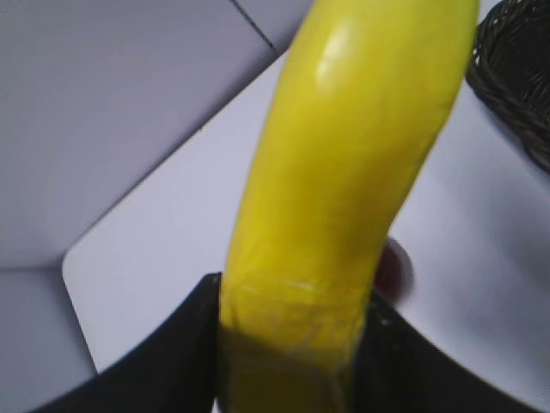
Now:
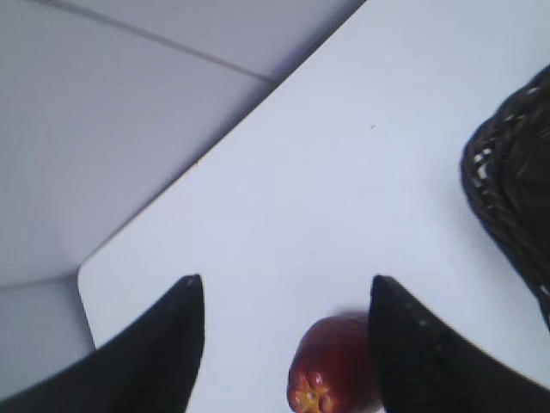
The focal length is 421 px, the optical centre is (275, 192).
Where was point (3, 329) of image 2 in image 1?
out of view
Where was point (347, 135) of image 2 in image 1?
hidden
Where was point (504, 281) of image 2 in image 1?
[477, 203]
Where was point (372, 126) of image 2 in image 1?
hidden
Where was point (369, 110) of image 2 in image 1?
hidden
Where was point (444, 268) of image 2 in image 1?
[431, 198]
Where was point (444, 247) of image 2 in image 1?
[430, 182]
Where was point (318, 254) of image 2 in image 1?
hidden
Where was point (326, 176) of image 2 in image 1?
hidden
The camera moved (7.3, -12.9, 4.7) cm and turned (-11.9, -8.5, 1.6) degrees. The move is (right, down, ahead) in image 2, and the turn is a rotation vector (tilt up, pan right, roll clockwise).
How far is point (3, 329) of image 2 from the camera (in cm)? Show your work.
In image 1: out of view, so can't triangulate
Estimated depth ~ 44.0 cm
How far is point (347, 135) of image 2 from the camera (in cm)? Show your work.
In image 1: hidden, so can't triangulate
Estimated depth ~ 33.4 cm
